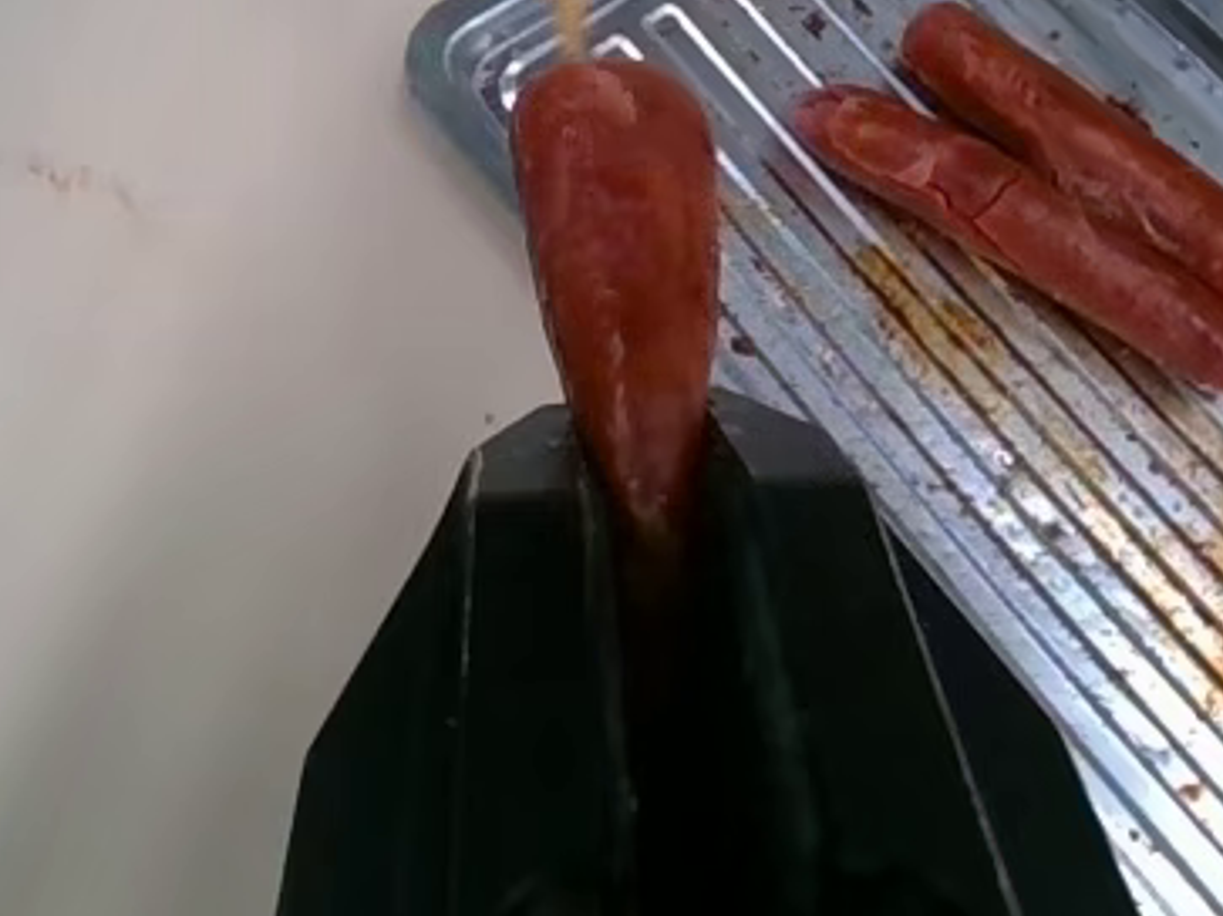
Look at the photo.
With the gripper opened to 3 cm, will the reddish-brown sausage at column 611, row 143 fit between the fingers?
=> yes
